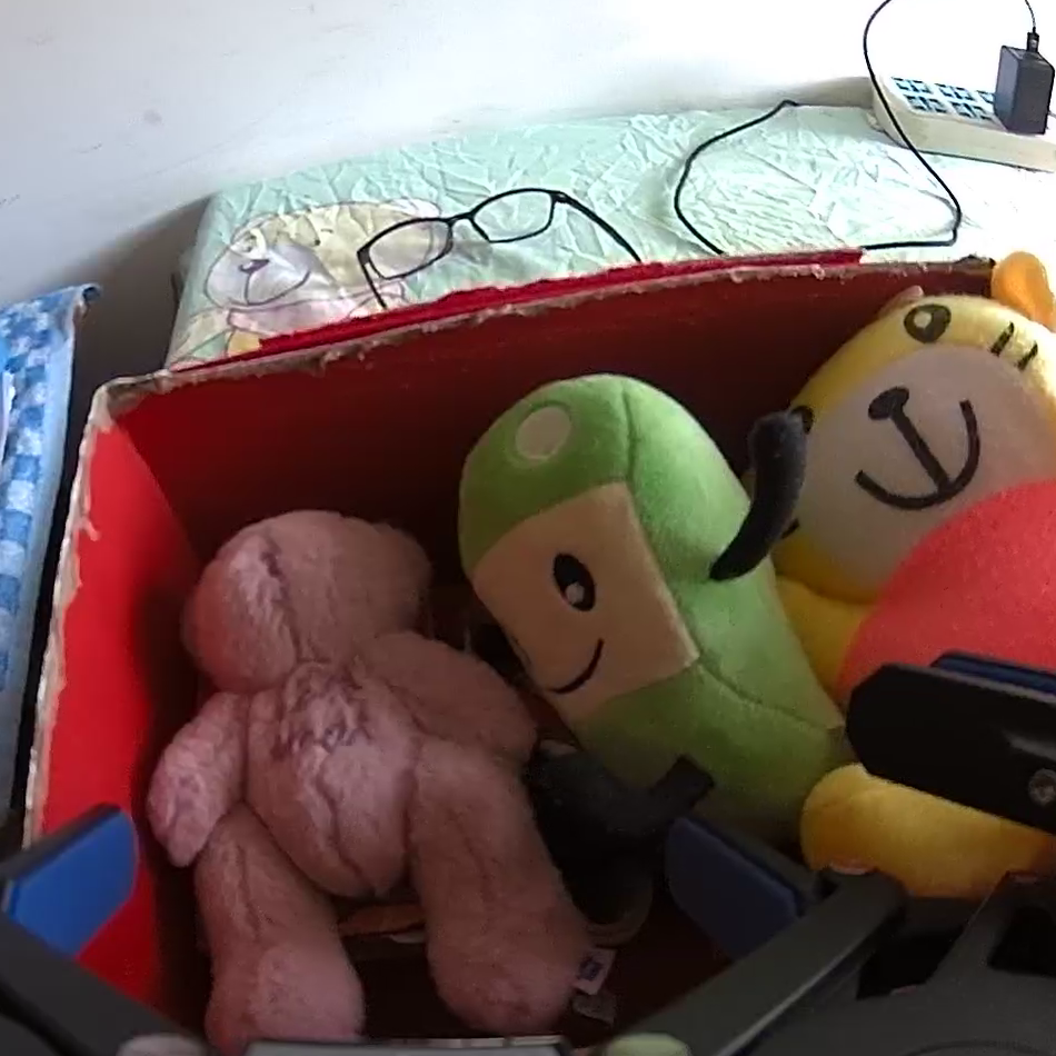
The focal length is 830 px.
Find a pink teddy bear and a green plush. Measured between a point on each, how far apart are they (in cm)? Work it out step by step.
Pink teddy bear: pixel (355, 755), depth ≈ 19.4 cm
Green plush: pixel (614, 544), depth ≈ 17.8 cm
Offset in the image plane ≈ 7.6 cm
Depth offset = 19.4 − 17.8 = 1.6 cm
Distance = √(offset in the image plane² + depth offset²) = √(7.6² + 1.6²) = 7.8 cm
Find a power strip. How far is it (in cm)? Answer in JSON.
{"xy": [940, 117], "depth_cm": 44.8}
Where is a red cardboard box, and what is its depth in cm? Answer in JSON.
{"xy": [360, 418], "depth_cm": 24.2}
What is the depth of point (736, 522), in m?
0.180
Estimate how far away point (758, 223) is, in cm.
43.6
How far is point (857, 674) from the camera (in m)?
0.185
